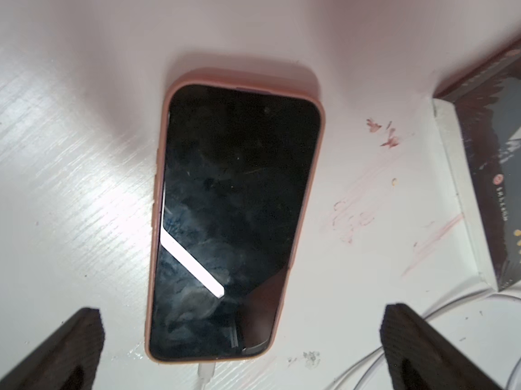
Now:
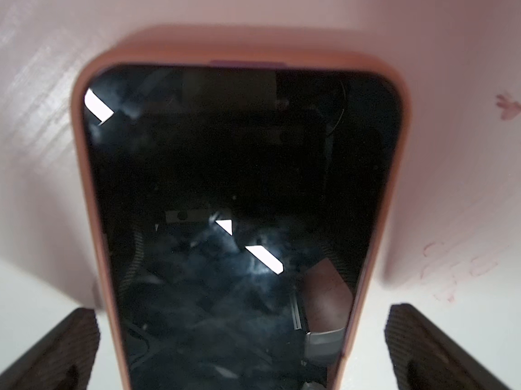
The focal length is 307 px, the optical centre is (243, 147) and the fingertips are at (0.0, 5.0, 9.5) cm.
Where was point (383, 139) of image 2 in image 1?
[312, 134]
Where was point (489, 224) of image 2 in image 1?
[368, 192]
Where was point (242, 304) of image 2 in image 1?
[234, 227]
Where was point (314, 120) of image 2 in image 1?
[279, 117]
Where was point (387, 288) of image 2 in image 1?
[314, 230]
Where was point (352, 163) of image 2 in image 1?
[296, 147]
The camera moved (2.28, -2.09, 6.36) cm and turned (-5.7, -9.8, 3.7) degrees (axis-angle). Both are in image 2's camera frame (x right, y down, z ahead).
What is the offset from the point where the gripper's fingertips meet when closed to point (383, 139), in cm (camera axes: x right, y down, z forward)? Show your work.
In image 1: (312, 134)
Lens distortion: small
Corrected for the turn = (312, 134) rotated by (5.7, 9.8, -3.7) degrees = (369, 95)
Shift in y = 95 - 139 = -44 px
Pixels from centre = 95 - 147 = -52 px
Depth = (focal length * move down - pixels from centre * move ahead) / shift = (307 * (-2.09) - (-52) * 6.36) / (-44) = (-641.63 - (-330.72)) / (-44) = -310.91 / (-44) = 7.1 cm
Right of the camera = (x - centre x) * depth / focal length = (383 - 243) * 7.1 / 307 = 3.2 cm
Down from the camera = (y - centre y) * depth / focal length = (139 - 147) * 7.1 / 307 = -0.2 cm
Offset = (right, down, depth) - fingertips = (3.2, -0.2, 7.1) - (0.0, 5.0, 9.5) = (3.2, -5.2, -2.4) cm
Between the fingers? no
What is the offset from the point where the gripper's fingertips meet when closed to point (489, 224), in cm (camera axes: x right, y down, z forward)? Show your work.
In image 1: (368, 192)
Lens distortion: small
Corrected for the turn = (368, 192) rotated by (5.7, 9.8, -3.7) degrees = (435, 153)
Shift in y = 153 - 224 = -71 px
Pixels from centre = 153 - 147 = 6 px
Depth = (focal length * move down - pixels from centre * move ahead) / shift = (307 * (-2.09) - 6 * 6.36) / (-71) = (-641.63 - 38.16) / (-71) = -679.79 / (-71) = 9.6 cm
Right of the camera = (x - centre x) * depth / focal length = (489 - 243) * 9.6 / 307 = 7.7 cm
Down from the camera = (y - centre y) * depth / focal length = (224 - 147) * 9.6 / 307 = 2.4 cm
Offset = (right, down, depth) - fingertips = (7.7, 2.4, 9.6) - (0.0, 5.0, 9.5) = (7.7, -2.6, 0.1) cm
Between the fingers? no
